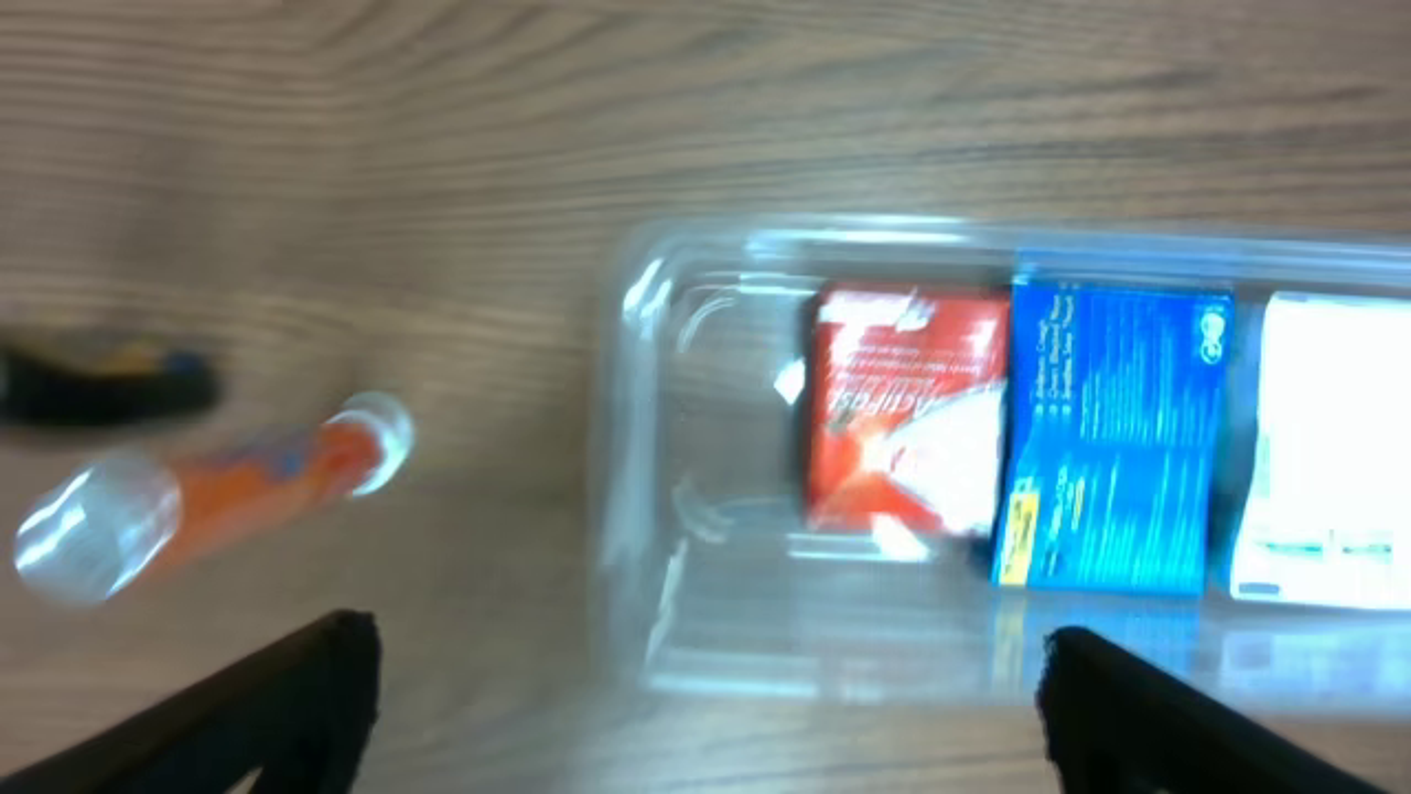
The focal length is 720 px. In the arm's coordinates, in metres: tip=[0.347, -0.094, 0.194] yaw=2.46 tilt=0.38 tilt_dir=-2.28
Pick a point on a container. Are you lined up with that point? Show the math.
Container: pixel (642, 477)
Spot straight below the gripper: (701, 446)
Error right in the picture ≈ -0.025 m
Error up in the picture ≈ -0.014 m
Picture right, in the arm's axes = (cos(yaw), sin(yaw)) = (cos(2.46), sin(2.46)) = (-0.777, 0.630)
Picture up, in the arm's axes = (-sin(yaw), cos(yaw)) = (-0.630, -0.777)
Move = error right * picture right + error up * picture up = -0.025 * (-0.777, 0.630) + (-0.014) * (-0.630, -0.777) = (0.028, -0.005) m
Target = tip + move = (0.347, -0.094) + (0.028, -0.005) = (0.375, -0.099) m
Distance to move = sqrt(0.028^2 + (-0.005)^2) = 0.028 m
Lined up (within 0.02 m)? 0.028 >= 0.02, so no
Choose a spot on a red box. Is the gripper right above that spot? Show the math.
Red box: pixel (902, 420)
Spot straight below the gripper: (701, 446)
Error right in the picture ≈ 0.072 m
Error up in the picture ≈ 0.015 m
Picture right, in the arm's axes = (cos(yaw), sin(yaw)) = (cos(2.46), sin(2.46)) = (-0.777, 0.630)
Picture up, in the arm's axes = (-sin(yaw), cos(yaw)) = (-0.630, -0.777)
Move = error right * picture right + error up * picture up = 0.072 * (-0.777, 0.630) + 0.015 * (-0.630, -0.777) = (-0.065, 0.034) m
Target = tip + move = (0.347, -0.094) + (-0.065, 0.034) = (0.282, -0.060) m
Distance to move = sqrt((-0.065)^2 + 0.034^2) = 0.073 m
Lined up (within 0.02 m)? 0.073 >= 0.02, so no
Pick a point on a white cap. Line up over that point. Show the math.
White cap: pixel (100, 530)
Spot straight below the gripper: (701, 446)
Error right in the picture ≈ -0.137 m
Error up in the picture ≈ -0.002 m
Picture right, in the arm's axes = (cos(yaw), sin(yaw)) = (cos(2.46), sin(2.46)) = (-0.777, 0.630)
Picture up, in the arm's axes = (-sin(yaw), cos(yaw)) = (-0.630, -0.777)
Move = error right * picture right + error up * picture up = -0.137 * (-0.777, 0.630) + (-0.002) * (-0.630, -0.777) = (0.108, -0.085) m
Target = tip + move = (0.347, -0.094) + (0.108, -0.085) = (0.455, -0.179) m
Distance to move = sqrt(0.108^2 + (-0.085)^2) = 0.137 m
Lined up already (within 0.02 m)? 0.137 >= 0.02, so no
